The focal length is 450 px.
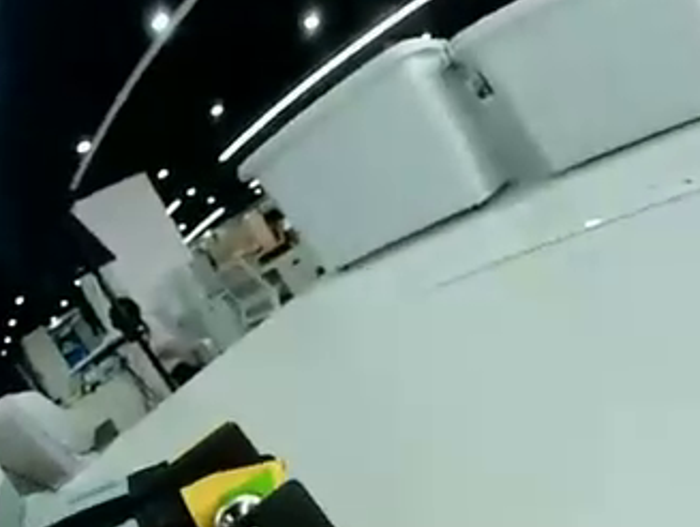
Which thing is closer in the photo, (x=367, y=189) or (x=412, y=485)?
(x=412, y=485)

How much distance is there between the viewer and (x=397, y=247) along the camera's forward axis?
779 millimetres

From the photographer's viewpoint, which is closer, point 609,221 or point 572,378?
point 572,378

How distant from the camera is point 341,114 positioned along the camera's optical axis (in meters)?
0.695

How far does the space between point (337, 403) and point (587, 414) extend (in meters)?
0.170

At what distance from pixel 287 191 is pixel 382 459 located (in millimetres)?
685

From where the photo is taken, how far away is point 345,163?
0.742 m

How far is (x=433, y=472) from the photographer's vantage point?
0.522 ft

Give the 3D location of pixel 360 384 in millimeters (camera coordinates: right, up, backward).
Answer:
(7, -78, -285)

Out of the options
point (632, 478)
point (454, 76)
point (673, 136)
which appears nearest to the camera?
point (632, 478)

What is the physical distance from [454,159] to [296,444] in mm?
531

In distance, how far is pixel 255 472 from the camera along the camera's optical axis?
16.8 cm

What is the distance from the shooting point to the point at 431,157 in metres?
0.678

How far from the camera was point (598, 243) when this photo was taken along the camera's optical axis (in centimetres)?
28.7

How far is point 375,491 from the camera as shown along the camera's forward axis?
0.166m

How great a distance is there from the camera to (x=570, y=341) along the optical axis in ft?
0.633

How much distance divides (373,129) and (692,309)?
1.936ft

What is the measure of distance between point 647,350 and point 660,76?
51.8 cm

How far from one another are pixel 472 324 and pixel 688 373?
16.3 centimetres

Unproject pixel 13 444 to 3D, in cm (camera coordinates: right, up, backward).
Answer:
(-102.8, -51.3, -101.6)

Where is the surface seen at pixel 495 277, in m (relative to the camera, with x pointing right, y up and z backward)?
(0.115, -0.008, -0.344)

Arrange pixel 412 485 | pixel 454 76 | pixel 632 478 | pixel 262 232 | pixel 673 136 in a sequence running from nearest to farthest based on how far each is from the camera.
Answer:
pixel 632 478 < pixel 412 485 < pixel 673 136 < pixel 454 76 < pixel 262 232
